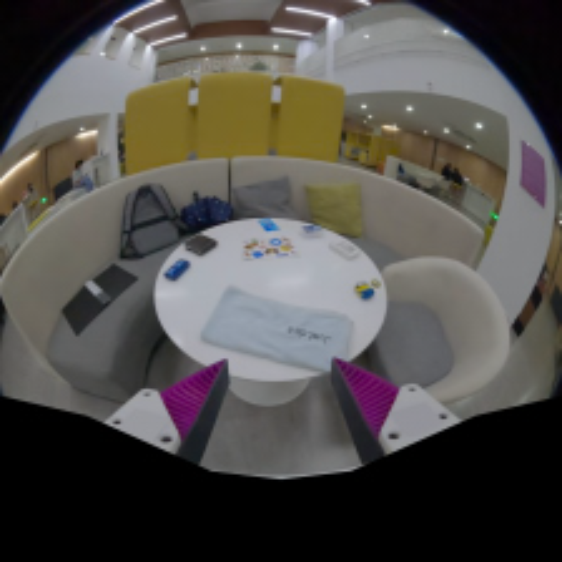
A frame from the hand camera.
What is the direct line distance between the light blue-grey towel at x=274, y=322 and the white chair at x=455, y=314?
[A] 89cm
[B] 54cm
A
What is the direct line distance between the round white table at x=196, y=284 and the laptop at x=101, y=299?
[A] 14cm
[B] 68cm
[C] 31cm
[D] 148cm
B
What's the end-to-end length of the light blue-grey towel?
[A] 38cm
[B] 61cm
A
